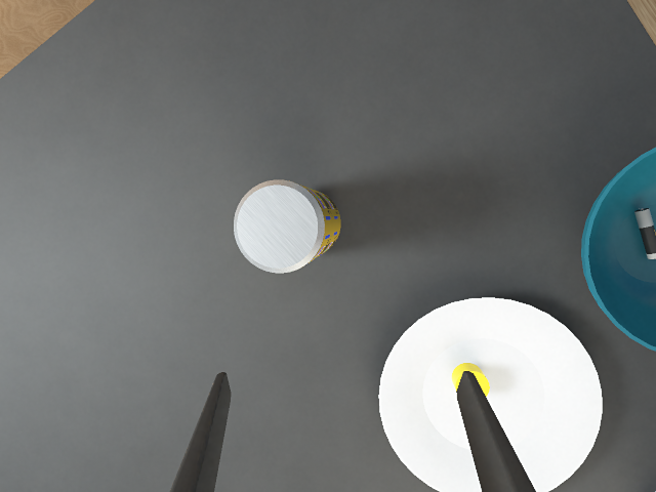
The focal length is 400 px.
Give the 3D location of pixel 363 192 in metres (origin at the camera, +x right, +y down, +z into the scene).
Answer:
(0.034, -0.052, 0.390)

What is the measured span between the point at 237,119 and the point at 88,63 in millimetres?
171

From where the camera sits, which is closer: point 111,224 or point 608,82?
point 608,82

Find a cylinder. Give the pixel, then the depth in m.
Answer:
(478, 372), 0.363 m

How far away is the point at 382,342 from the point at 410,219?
0.125 metres

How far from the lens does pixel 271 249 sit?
280 millimetres

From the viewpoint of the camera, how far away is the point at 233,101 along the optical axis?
40.0 cm

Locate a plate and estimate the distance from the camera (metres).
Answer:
[522, 395], 0.381 metres

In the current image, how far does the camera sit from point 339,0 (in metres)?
0.379

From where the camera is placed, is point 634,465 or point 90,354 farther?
point 90,354

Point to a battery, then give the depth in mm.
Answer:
[647,231], 346 mm

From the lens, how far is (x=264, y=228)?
28.0 centimetres

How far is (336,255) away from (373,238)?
0.132 feet

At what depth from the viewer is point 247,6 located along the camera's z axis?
15.37 inches

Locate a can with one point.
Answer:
[285,226]

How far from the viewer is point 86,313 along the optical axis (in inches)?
17.29

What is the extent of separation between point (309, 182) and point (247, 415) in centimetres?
25.2

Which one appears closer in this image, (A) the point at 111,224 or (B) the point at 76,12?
(A) the point at 111,224

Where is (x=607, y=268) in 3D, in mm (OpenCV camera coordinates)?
(251, 20, 360)

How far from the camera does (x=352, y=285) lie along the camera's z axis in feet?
1.306

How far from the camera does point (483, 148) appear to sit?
372mm
